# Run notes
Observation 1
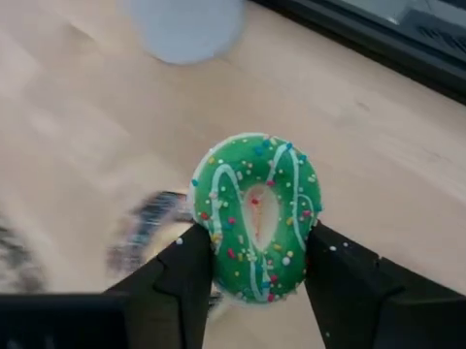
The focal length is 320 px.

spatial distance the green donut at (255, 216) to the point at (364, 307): 3.8 cm
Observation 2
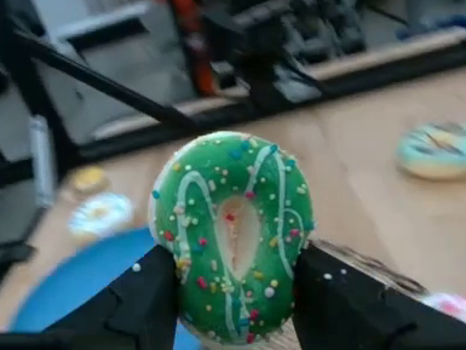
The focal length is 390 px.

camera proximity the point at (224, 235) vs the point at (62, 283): the point at (224, 235)
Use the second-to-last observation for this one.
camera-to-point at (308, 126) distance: 22.4 cm
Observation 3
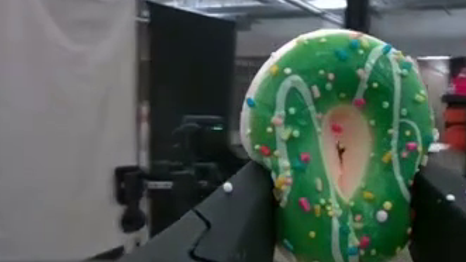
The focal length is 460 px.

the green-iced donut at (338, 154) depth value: 8.9 cm
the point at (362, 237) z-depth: 8.6 cm
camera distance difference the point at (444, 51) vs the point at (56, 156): 154.7 cm
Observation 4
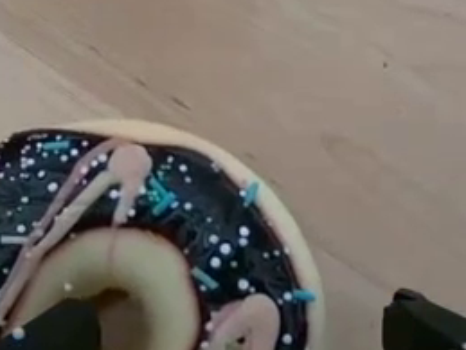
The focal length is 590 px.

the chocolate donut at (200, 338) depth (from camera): 9.5 cm
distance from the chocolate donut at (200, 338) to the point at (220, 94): 6.2 cm
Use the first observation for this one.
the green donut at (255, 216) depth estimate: 9.4 cm
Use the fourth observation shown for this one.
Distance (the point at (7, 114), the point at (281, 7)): 6.9 cm
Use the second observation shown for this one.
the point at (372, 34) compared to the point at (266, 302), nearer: the point at (266, 302)
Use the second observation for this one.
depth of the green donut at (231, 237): 9.1 cm
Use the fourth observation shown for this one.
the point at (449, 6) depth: 14.4 cm
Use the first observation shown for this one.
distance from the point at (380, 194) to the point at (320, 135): 5.5 cm
